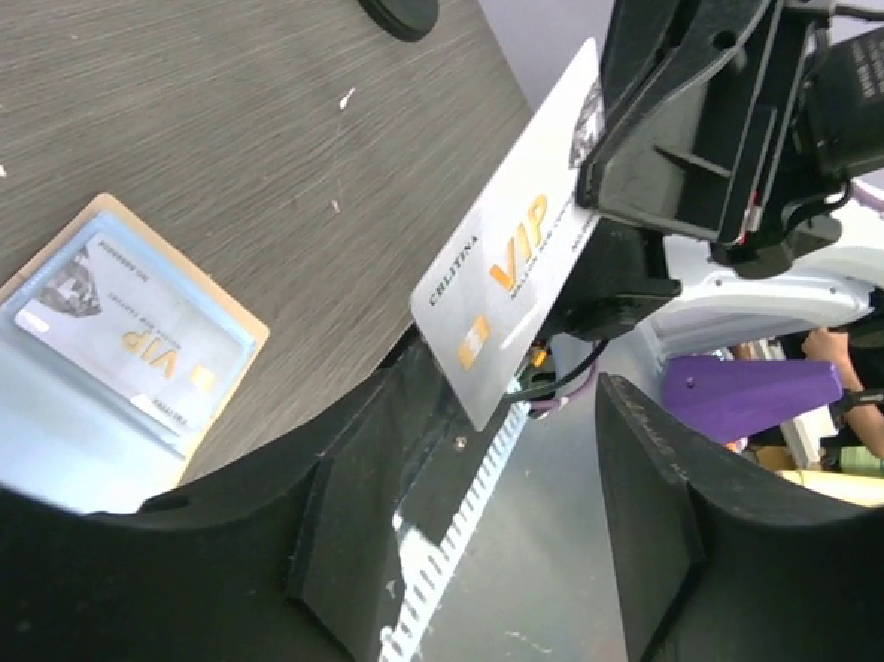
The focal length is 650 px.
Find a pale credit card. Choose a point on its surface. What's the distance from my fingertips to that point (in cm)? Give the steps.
Where the fingertips would meet: at (496, 385), depth ≈ 14.9 cm
Pale credit card: at (112, 318), depth ≈ 27.7 cm
Forward = object depth - fingertip depth = 27.7 - 14.9 = 12.8 cm
Right of the fingertips ≈ -16.9 cm
Down from the fingertips ≈ -1.3 cm
Straight-line distance = √(forward² + right² + down²) = √(12.8² + (-16.9)² + (-1.3)²) = 21.2 cm
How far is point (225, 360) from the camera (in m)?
0.316
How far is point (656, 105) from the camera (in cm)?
18.4
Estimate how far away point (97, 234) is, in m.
0.280
